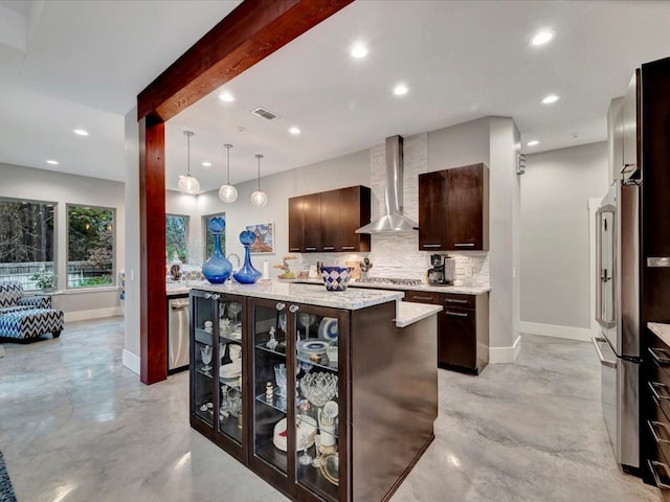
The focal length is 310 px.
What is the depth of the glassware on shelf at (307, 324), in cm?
170.8
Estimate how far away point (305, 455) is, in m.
1.713
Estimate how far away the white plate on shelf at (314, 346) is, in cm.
169.1
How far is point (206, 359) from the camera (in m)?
2.348
